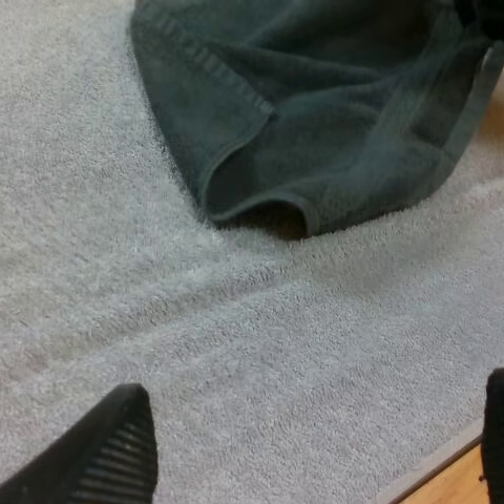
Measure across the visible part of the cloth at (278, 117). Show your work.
Actual span ≈ 24.2 cm
Edge pixels: (155, 117), (481, 117)
Span in the image = 481 - 155 = 326 px
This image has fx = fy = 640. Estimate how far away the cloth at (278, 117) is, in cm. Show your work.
Distance from the camera = focal length * actual span / span in the image = 640 * 24.2 / 326 = 47.5 cm
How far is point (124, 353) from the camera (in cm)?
32.6
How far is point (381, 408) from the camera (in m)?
0.353
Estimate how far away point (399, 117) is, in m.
0.478
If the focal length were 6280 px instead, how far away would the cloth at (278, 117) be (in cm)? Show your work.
Distance from the camera = focal length * actual span / span in the image = 6280 * 24.2 / 326 = 466.2 cm
